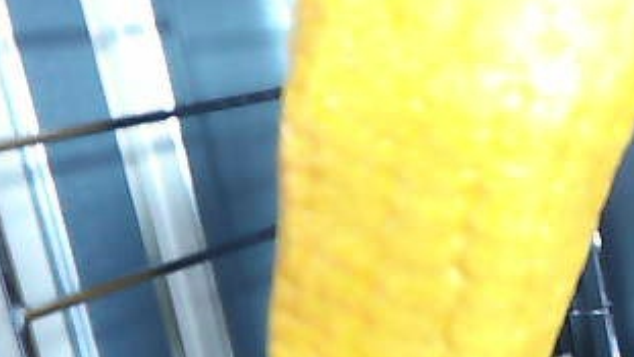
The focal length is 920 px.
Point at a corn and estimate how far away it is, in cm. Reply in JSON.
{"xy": [478, 23], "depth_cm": 8.1}
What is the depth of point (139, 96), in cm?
23.3
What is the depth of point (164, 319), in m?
0.23
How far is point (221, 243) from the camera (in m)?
0.25
